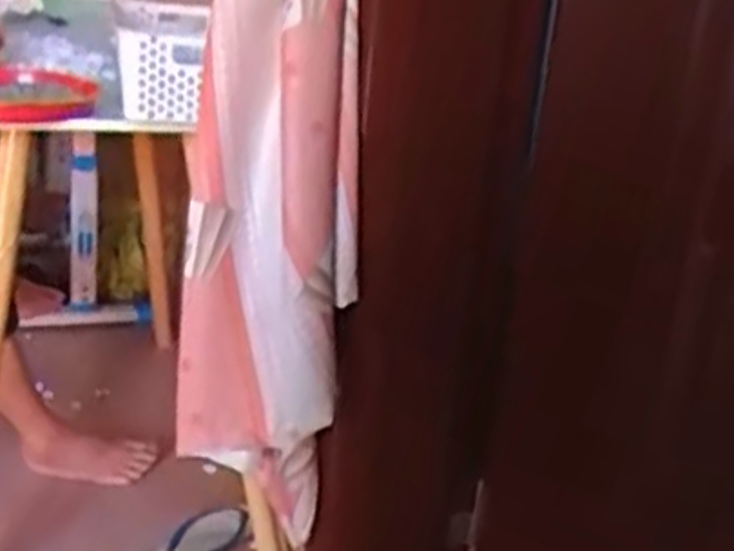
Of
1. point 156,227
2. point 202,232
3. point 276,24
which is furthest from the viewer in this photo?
point 156,227

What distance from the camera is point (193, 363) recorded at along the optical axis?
136.9 centimetres

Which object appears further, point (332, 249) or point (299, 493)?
point (299, 493)

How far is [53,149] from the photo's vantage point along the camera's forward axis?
251.4cm

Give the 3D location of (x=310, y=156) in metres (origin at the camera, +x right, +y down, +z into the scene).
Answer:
(-0.063, -0.134, 1.214)

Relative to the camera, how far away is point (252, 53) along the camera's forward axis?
46.85 inches

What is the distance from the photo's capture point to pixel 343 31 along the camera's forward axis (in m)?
1.198

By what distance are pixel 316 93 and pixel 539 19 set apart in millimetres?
272

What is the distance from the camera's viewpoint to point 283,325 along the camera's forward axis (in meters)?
1.284

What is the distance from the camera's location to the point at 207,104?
49.08 inches

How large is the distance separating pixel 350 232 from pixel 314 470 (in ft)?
1.187

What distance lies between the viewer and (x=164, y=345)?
7.884 feet

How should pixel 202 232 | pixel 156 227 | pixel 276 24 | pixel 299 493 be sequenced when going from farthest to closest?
pixel 156 227 > pixel 299 493 > pixel 202 232 > pixel 276 24

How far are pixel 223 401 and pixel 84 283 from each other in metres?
1.105

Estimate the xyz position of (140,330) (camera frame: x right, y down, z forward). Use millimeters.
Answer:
(-509, 124, 2432)

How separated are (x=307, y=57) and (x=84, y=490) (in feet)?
4.805

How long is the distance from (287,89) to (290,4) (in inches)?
3.58

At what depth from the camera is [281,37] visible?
46.34 inches

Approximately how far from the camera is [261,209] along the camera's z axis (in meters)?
1.243

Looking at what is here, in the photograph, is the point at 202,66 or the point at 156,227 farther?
the point at 156,227

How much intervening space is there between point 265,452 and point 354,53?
52.8 centimetres

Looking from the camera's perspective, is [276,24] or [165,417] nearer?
[276,24]

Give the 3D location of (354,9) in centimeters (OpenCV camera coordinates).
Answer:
(-1.4, -29.4, 119.3)
